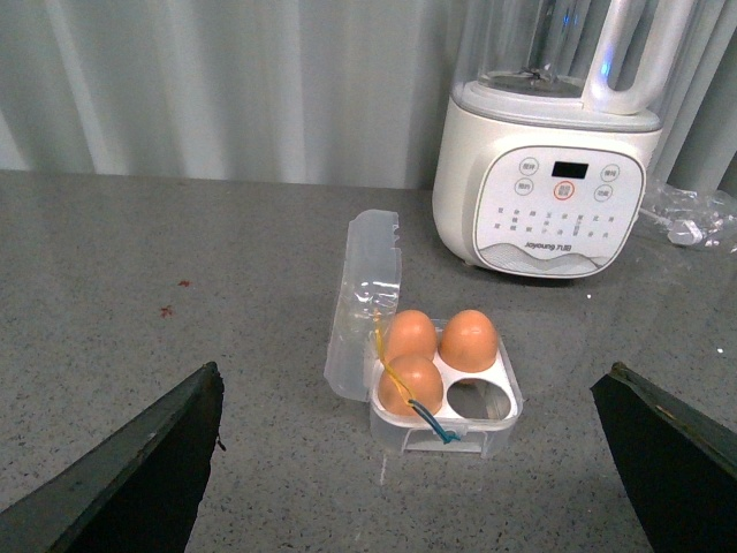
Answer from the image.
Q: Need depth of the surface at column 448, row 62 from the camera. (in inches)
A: The depth is 24.6 inches.
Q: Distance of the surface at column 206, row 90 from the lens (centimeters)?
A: Roughly 65.3 centimeters from the viewpoint.
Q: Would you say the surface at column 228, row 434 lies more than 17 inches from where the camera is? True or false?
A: False.
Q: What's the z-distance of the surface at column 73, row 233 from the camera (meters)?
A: It's 0.545 meters away.
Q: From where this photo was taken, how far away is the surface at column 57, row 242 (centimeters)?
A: Roughly 52.3 centimeters from the viewpoint.
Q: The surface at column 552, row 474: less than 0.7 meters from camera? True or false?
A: True.
